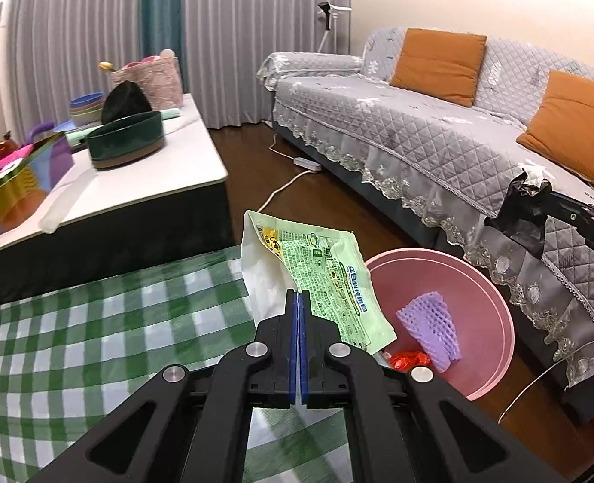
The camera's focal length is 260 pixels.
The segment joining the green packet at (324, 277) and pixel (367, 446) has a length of thirteen centimetres.
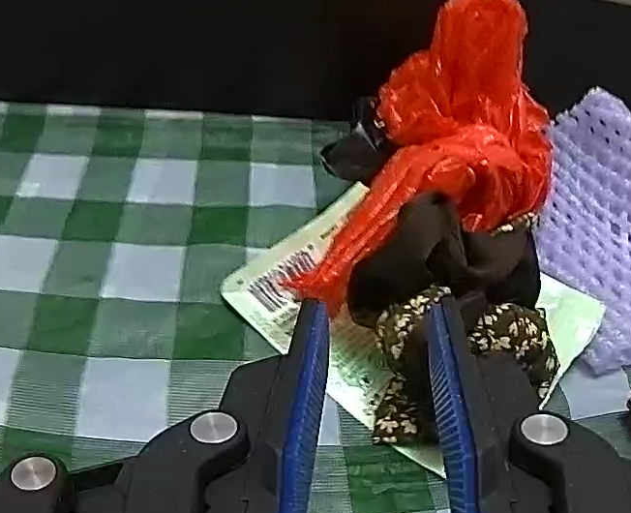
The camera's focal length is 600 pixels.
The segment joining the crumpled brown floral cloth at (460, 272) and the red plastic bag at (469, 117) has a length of seven centimetres.
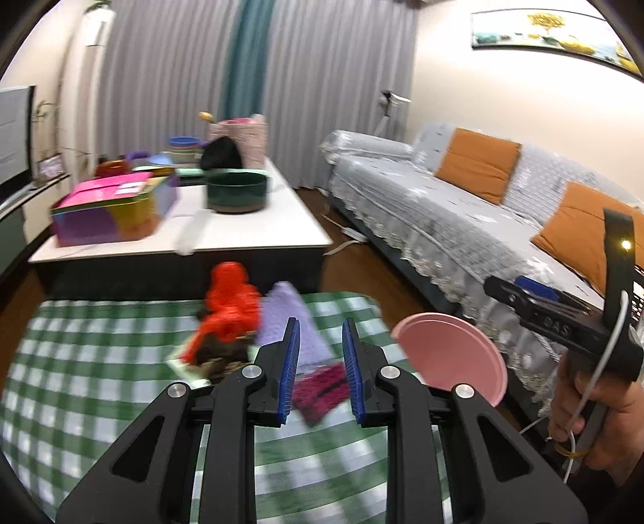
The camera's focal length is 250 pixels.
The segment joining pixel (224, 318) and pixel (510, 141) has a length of one hundred fifty-seven centimetres.
